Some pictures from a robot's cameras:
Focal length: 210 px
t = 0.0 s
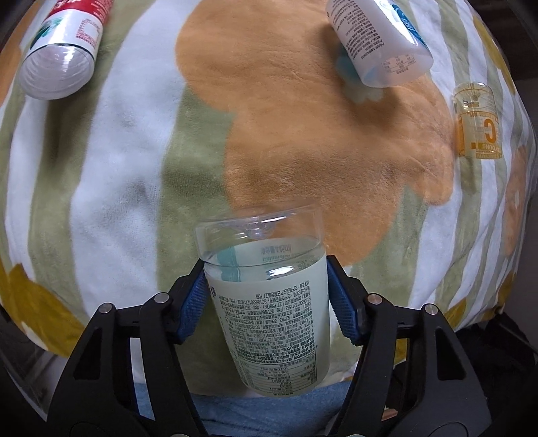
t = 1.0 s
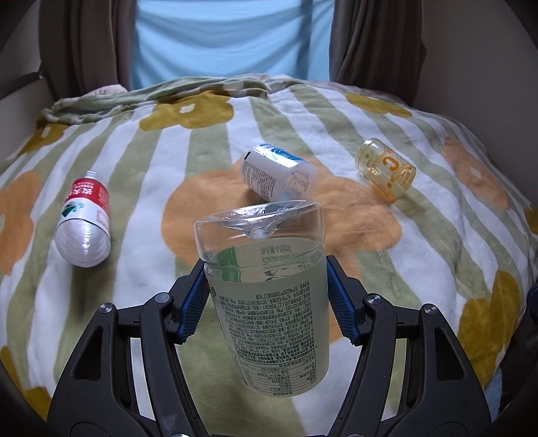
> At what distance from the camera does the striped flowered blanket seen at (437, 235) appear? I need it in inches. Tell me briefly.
I'd say 8.8 in.
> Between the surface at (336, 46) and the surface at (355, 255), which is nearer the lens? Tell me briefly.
the surface at (355, 255)
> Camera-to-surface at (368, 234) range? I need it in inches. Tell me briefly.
The depth is 9.2 in.
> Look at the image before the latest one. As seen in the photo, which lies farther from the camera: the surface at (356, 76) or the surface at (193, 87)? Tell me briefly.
It's the surface at (356, 76).
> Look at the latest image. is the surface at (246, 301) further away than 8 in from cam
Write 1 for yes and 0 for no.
0
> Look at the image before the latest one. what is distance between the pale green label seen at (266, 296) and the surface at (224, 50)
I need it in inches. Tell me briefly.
I get 5.3 in.
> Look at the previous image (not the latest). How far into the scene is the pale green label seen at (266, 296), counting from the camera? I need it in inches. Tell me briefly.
About 3.0 in from the camera.
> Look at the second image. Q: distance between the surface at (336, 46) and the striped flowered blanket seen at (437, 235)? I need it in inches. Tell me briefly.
~41.5 in
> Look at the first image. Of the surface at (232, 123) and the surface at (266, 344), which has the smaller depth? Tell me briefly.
Looks like the surface at (266, 344).
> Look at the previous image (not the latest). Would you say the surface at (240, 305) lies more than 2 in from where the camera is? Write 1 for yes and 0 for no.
1
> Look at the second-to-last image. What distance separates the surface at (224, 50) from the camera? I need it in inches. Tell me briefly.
Roughly 3.8 in.
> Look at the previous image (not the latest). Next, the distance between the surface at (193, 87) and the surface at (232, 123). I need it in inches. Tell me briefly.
It comes to 1.3 in.
